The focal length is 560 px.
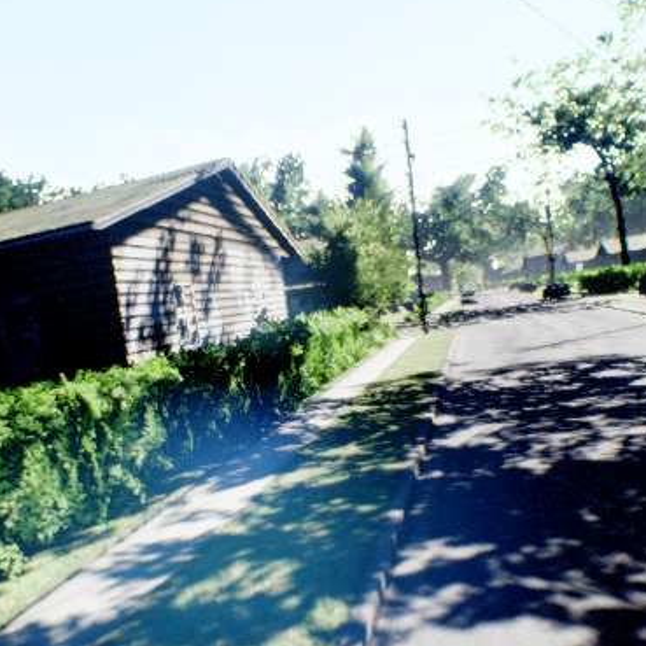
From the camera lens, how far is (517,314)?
4389 centimetres

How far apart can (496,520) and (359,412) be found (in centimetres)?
649

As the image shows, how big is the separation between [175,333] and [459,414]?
21.0ft

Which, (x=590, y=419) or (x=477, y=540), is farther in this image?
(x=590, y=419)

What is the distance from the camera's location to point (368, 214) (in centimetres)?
2873

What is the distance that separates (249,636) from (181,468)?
16.2 ft

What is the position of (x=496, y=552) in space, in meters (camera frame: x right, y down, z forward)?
(1.70, 2.33, 5.82)

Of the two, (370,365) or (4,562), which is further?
(370,365)

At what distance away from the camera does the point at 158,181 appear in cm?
1350

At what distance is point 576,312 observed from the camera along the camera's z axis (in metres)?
38.7

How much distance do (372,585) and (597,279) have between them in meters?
62.3

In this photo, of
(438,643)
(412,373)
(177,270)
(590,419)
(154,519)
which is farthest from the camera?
(412,373)

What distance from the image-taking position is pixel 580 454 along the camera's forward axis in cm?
884

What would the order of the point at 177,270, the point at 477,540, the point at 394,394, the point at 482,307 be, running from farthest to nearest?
the point at 482,307, the point at 394,394, the point at 177,270, the point at 477,540

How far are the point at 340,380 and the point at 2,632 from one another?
568 inches

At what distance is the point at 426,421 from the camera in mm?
11492

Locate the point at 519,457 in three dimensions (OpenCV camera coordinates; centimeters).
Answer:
(289, 208, 893)

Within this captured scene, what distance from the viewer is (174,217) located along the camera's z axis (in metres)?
12.8

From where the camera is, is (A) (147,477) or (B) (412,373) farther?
(B) (412,373)

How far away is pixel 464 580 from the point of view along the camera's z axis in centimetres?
529

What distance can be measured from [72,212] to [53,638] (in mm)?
8855

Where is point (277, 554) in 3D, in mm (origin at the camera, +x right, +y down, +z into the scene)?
(-505, 2477, 5808)

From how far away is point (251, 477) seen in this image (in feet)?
28.5
